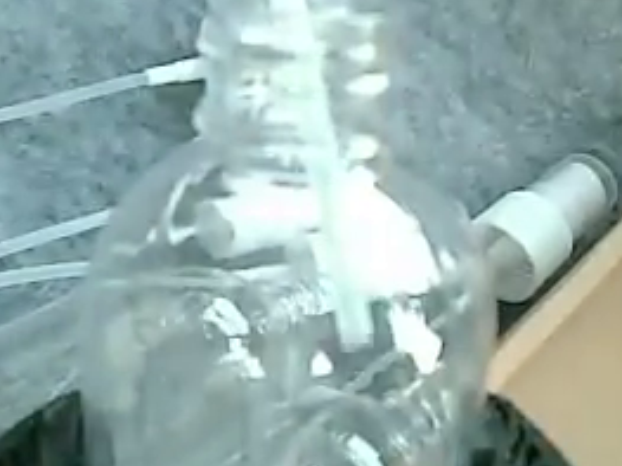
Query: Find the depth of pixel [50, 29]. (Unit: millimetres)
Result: 260
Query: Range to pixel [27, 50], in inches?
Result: 10.1
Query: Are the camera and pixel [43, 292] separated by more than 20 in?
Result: nope
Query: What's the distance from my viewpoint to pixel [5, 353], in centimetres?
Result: 22.5
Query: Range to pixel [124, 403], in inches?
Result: 4.7
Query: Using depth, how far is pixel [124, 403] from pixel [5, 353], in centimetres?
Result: 11.3
